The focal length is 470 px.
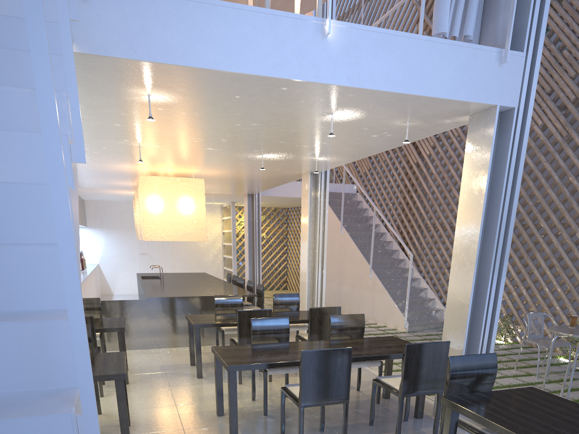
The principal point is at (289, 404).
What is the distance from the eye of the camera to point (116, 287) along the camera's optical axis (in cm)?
661

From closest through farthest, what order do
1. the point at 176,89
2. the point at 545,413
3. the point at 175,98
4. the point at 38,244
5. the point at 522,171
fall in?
the point at 38,244
the point at 545,413
the point at 176,89
the point at 175,98
the point at 522,171

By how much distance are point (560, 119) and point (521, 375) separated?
6.25 feet

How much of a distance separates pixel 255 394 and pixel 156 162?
1.73 meters

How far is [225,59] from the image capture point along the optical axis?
52.6 inches

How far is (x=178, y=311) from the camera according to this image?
338 cm

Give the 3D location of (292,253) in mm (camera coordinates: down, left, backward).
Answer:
(-2342, -48, -7235)

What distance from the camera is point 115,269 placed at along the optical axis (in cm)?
653

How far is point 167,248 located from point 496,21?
5.68 metres

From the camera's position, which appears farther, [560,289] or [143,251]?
[143,251]

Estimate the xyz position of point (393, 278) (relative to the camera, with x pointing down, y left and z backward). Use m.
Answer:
(-1.24, -1.03, -4.60)

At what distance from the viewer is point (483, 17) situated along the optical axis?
1664 millimetres

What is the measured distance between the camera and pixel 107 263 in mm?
6471

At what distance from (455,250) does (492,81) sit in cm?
57

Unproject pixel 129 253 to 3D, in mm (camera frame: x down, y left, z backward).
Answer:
(-2111, 2239, -6521)

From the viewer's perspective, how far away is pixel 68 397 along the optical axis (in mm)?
594

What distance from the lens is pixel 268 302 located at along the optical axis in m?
6.01

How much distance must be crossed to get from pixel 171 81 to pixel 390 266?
3.62 metres

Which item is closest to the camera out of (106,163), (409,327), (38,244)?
(38,244)

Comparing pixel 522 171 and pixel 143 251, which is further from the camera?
pixel 143 251

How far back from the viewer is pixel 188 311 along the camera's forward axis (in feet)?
11.2

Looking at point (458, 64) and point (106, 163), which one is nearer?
point (458, 64)

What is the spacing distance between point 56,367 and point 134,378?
2.14 m
